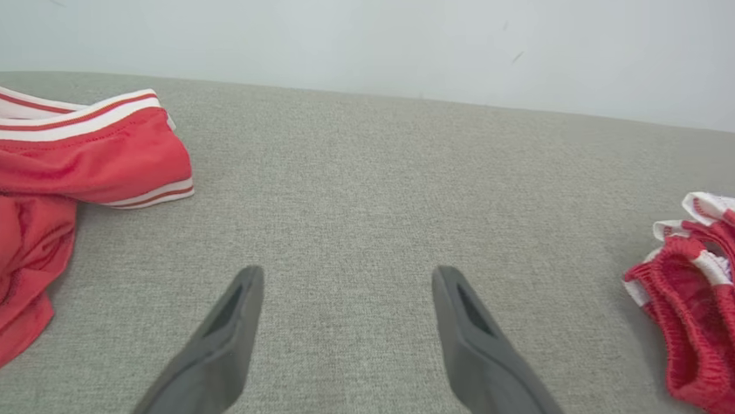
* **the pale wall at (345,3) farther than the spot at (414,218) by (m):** 0.24
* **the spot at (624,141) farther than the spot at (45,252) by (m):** 0.24
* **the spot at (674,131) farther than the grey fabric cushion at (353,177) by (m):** 0.20
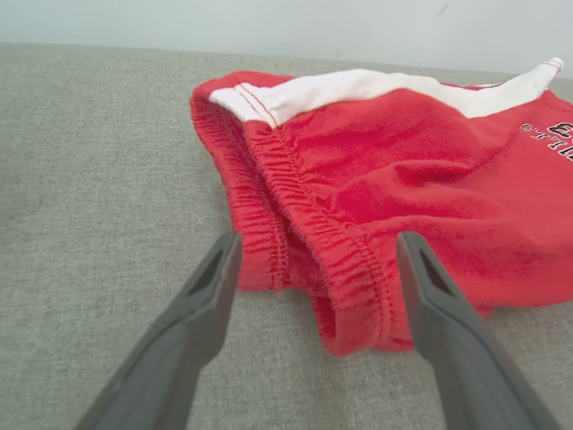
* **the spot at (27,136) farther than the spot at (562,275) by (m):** 0.05
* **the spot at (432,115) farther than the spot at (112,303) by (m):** 0.03
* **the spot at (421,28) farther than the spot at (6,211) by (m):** 0.29
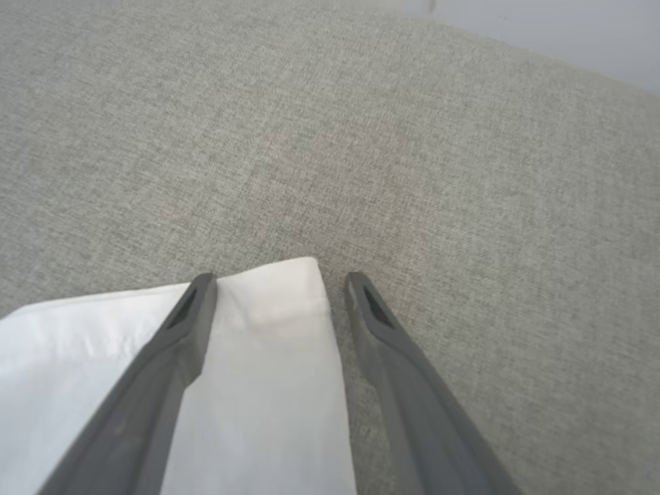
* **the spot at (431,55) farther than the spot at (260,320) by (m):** 0.05
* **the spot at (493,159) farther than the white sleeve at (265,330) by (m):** 0.03
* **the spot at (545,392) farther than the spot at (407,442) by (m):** 0.03
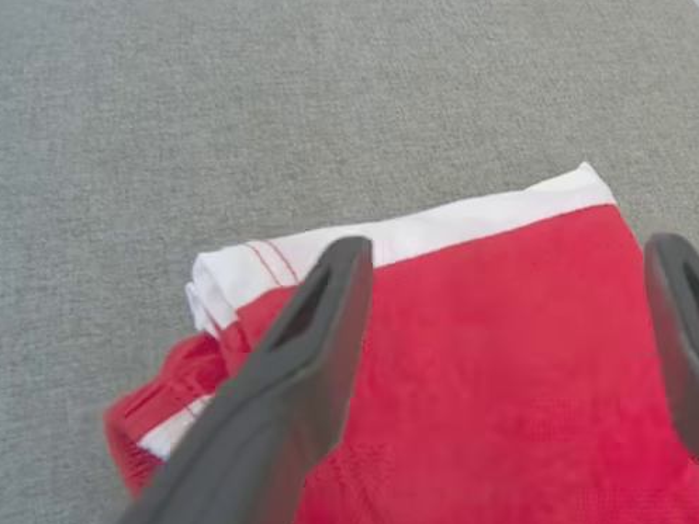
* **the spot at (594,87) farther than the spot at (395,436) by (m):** 0.12
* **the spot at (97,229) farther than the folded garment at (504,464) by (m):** 0.07
